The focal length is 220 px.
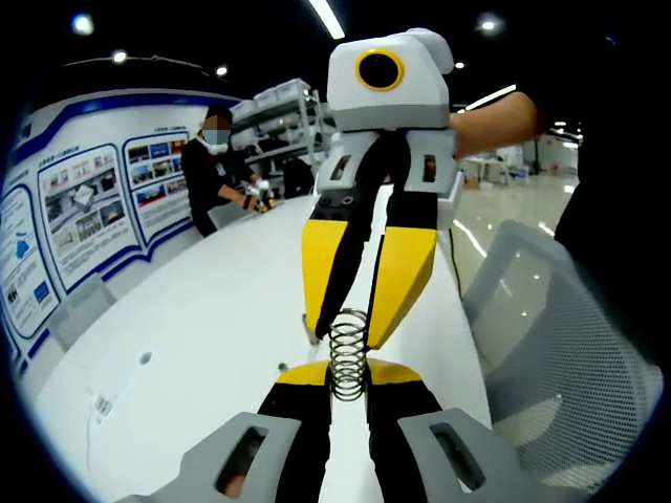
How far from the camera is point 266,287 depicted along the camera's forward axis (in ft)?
1.664

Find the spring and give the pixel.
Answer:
(348, 355)

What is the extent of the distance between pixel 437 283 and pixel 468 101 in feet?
19.577

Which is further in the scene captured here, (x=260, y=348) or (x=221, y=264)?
(x=221, y=264)

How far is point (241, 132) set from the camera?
283.9 cm

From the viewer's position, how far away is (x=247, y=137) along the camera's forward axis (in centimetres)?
295.8

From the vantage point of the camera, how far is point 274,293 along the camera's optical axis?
476 millimetres

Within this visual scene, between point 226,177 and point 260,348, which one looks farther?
point 226,177

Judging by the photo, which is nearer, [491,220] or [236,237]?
[236,237]

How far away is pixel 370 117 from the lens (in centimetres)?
12.0

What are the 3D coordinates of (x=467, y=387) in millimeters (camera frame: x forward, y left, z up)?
(203, -152, -157)

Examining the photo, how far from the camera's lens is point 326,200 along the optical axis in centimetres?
10.7

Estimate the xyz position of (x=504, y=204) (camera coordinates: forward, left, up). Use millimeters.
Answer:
(2872, -2704, 867)

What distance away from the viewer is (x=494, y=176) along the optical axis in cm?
376.3

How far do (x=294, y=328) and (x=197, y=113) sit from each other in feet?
10.226

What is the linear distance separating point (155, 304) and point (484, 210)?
146.85 inches

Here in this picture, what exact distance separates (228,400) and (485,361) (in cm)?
37.4

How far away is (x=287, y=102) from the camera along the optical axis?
1921 mm

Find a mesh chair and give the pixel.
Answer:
[545, 347]
